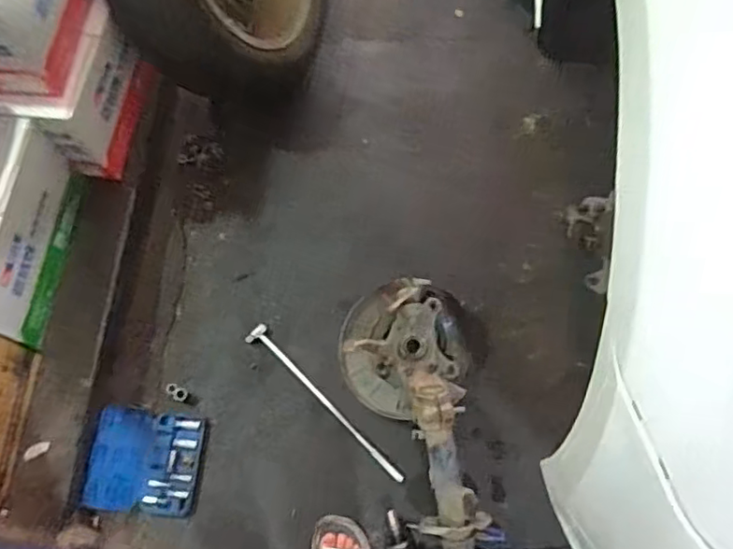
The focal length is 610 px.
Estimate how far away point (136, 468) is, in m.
1.274
